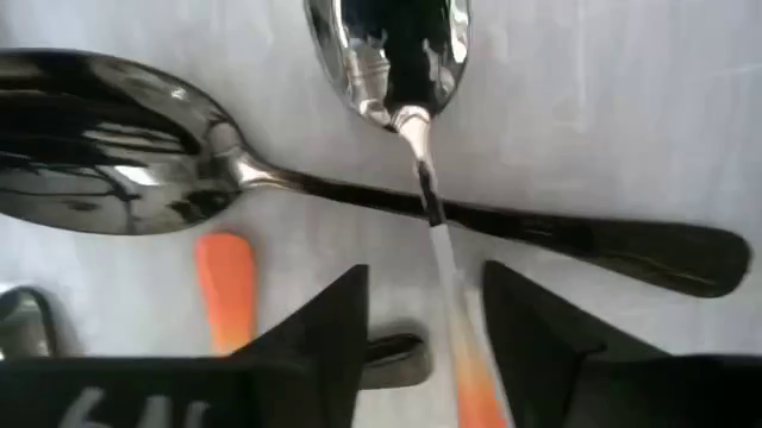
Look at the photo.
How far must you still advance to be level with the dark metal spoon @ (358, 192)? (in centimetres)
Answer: Roughly 0.6cm
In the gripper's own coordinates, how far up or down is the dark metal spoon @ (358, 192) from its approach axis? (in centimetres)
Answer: 2.4cm up
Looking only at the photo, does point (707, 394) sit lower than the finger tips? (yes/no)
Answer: Yes
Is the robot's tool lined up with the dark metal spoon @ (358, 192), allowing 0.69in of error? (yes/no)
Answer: No
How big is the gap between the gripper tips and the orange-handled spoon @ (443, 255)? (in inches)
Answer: Roughly 0.4in
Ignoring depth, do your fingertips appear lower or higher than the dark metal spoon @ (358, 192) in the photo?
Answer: Lower
